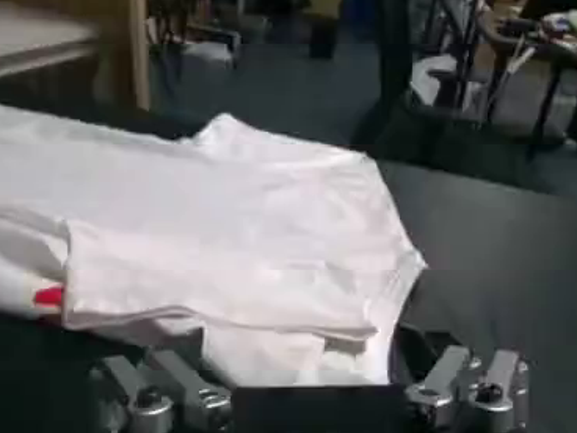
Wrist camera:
Seen from the camera, which is farther off, the spot at pixel (43, 134) or the spot at pixel (113, 308)?
=> the spot at pixel (43, 134)
Can you measure the spot at pixel (322, 33) to the spot at pixel (226, 239) in metres? Round it.
=> around 5.19 m
Using depth, how far is the spot at pixel (226, 36) from the spot at pixel (220, 148) in metres? Round it.
=> around 4.83 m
How far is the spot at pixel (226, 36) from where the picture was taken in metres? Round it.
=> around 5.05 m
Determine whether the spot at pixel (372, 154) is positioned farther from the camera than the spot at pixel (322, 33). Answer yes or no.
=> no
The spot at pixel (226, 239) or the spot at pixel (220, 148), farther from camera?
=> the spot at pixel (220, 148)
